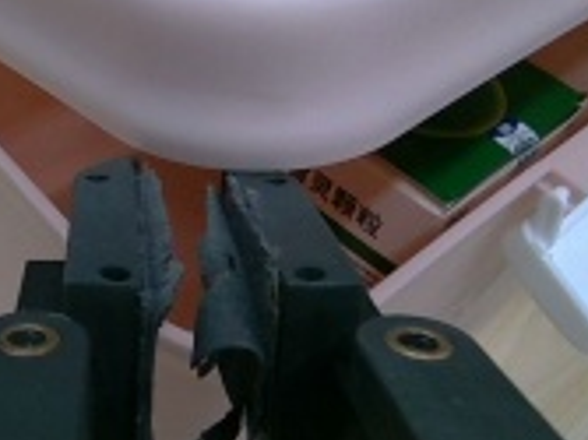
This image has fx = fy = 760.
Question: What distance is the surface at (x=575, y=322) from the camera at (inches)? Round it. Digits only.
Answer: 7

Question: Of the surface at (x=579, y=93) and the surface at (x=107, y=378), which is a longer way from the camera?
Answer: surface at (x=579, y=93)

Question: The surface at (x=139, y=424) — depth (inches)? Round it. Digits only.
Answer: 3

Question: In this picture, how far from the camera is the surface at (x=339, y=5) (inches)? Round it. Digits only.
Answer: 4

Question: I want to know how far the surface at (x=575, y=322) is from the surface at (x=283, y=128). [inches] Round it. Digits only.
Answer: 4

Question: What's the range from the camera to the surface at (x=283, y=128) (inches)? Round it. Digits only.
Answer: 4

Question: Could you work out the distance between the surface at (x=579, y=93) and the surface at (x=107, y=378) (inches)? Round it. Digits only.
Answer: 9

